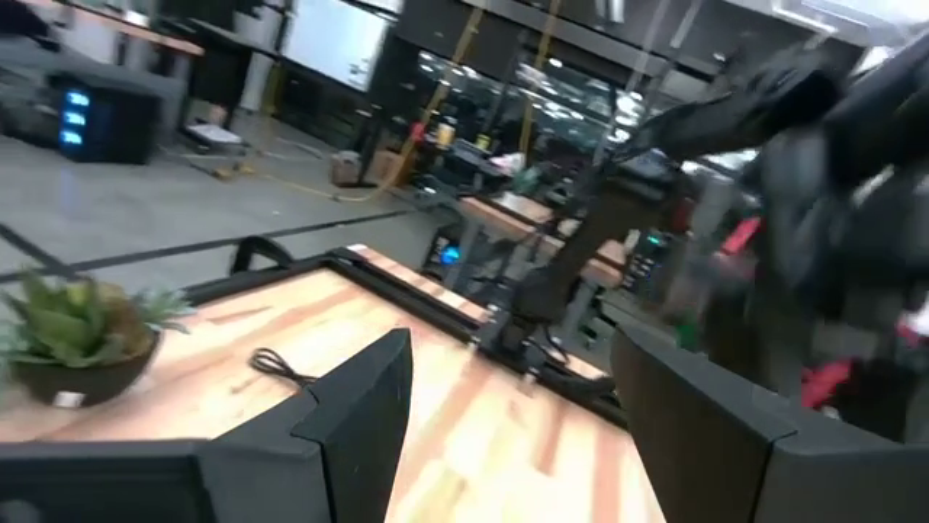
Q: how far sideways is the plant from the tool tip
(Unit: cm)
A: Left 30.6 centimetres
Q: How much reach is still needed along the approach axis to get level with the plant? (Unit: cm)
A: 22.6 centimetres
